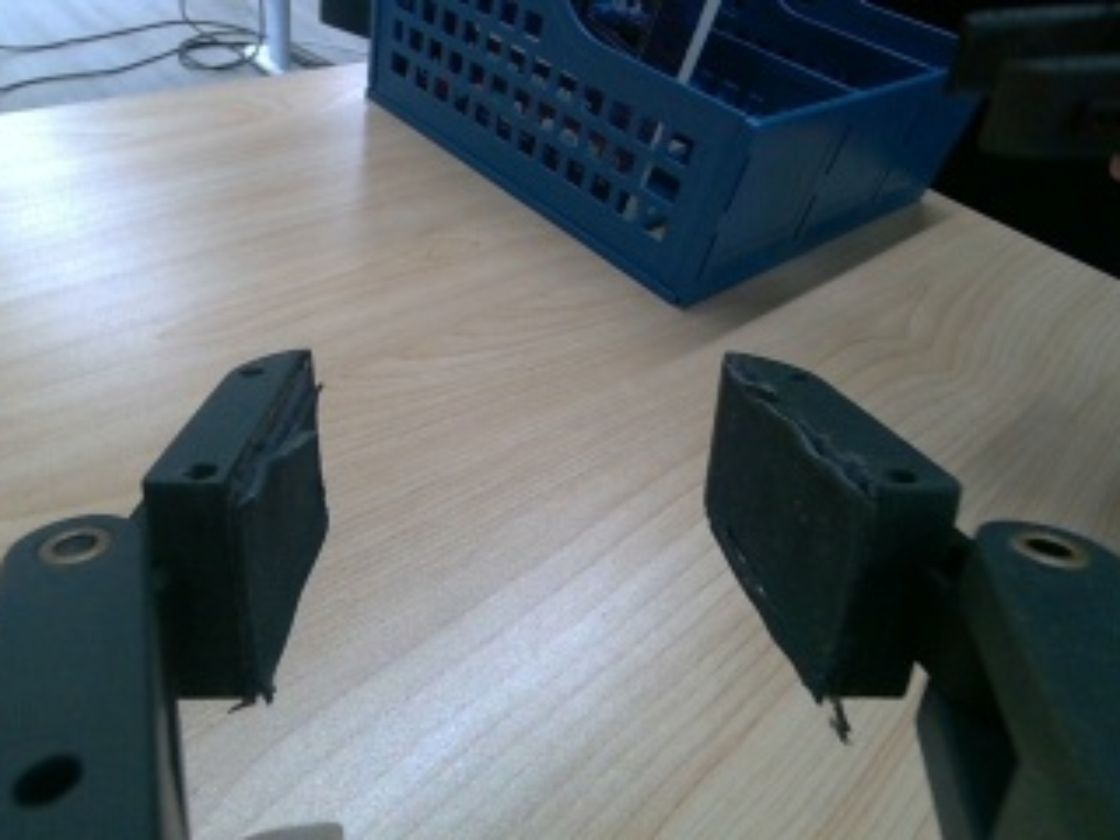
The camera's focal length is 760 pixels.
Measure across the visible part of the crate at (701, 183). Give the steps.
True span ≈ 28.9 cm
Edge pixels: (453, 152), (946, 152)
Span in the image = 946 − 453 = 493 px
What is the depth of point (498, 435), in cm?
27.5
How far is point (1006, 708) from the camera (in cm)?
5.9
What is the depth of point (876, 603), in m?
0.077
